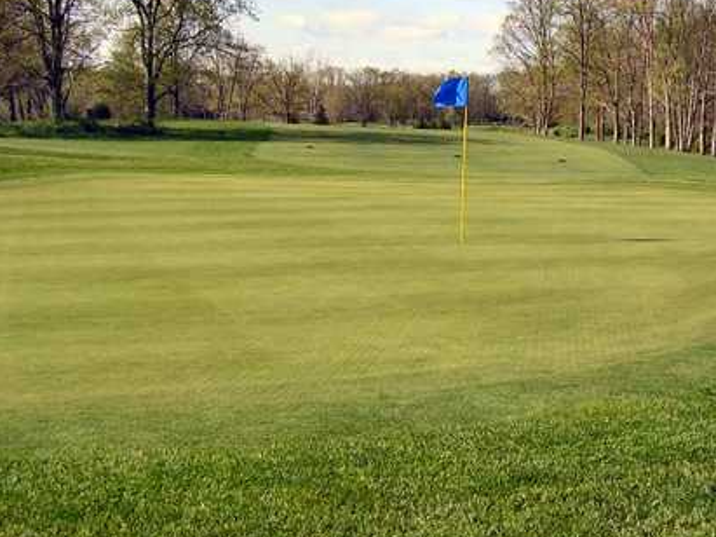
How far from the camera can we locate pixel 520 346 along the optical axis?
804 centimetres

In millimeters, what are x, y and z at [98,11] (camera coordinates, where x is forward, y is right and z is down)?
(63658, -17612, -17490)

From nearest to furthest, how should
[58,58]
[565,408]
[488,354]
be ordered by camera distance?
1. [565,408]
2. [488,354]
3. [58,58]

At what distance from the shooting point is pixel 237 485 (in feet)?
16.4

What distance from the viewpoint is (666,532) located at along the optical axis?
4406 mm

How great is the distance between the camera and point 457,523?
4520 millimetres

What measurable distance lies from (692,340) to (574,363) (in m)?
1.53

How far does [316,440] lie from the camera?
5724 mm

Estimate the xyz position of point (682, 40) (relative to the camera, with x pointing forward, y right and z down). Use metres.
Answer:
(69.72, 25.03, -17.57)

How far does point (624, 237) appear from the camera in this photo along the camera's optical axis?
48.3 feet

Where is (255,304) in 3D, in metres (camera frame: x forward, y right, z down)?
(9.52, -1.05, 0.36)

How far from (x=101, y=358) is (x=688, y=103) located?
75987mm

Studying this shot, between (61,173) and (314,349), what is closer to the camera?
(314,349)

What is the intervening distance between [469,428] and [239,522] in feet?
6.34

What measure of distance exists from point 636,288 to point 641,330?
199 centimetres

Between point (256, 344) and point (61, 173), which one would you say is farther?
point (61, 173)

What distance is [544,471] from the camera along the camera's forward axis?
5158 millimetres

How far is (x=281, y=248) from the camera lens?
13320 millimetres

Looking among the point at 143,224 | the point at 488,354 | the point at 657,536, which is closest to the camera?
the point at 657,536

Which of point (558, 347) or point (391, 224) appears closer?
point (558, 347)

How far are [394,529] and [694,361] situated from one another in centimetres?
419

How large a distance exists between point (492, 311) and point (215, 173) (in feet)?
84.6

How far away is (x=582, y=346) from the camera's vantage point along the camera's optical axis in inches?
317
